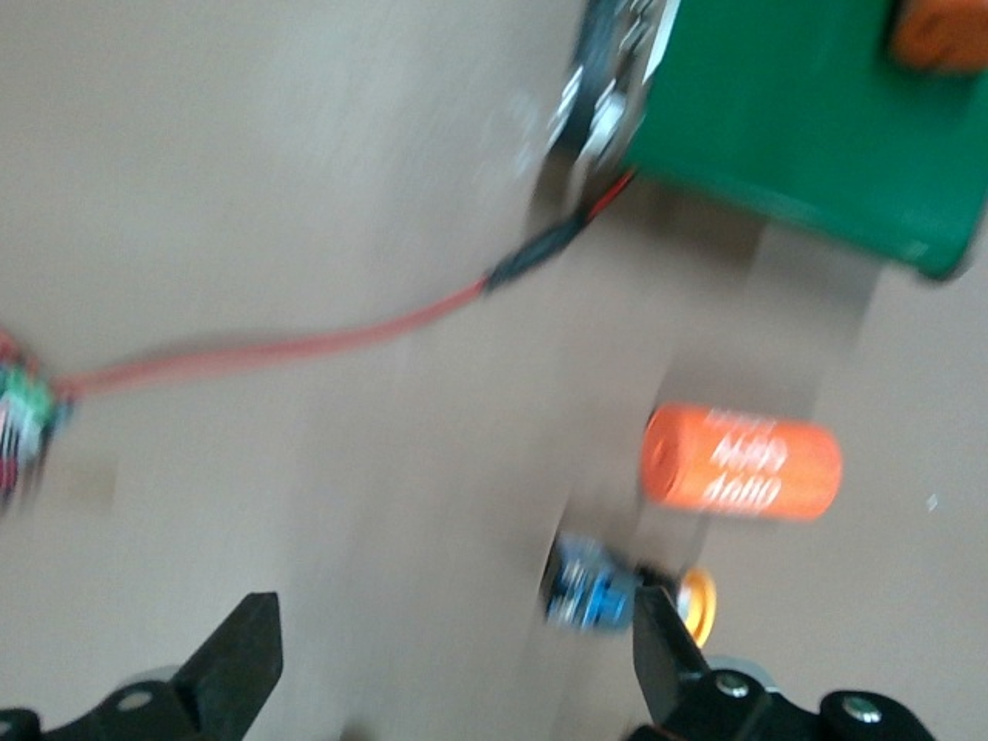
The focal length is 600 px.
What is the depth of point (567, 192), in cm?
28.3
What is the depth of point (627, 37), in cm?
21.7
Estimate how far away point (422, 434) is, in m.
0.287
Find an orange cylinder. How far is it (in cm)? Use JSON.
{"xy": [707, 459], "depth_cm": 26.5}
